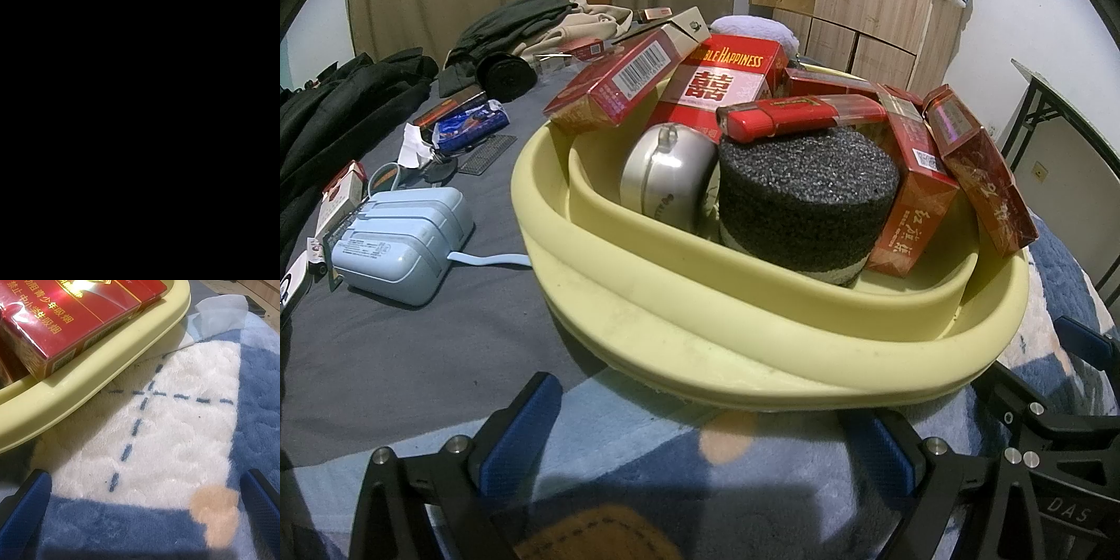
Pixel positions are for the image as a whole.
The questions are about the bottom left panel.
From where the picture was taken, the large red cigarette carton at <72, 305> is about 3.8 in away.
From where the picture was taken, the spot at pixel <46, 442> is about 4.7 in away.
From where the picture was taken, the spot at pixel <144, 458> is about 4.6 in away.
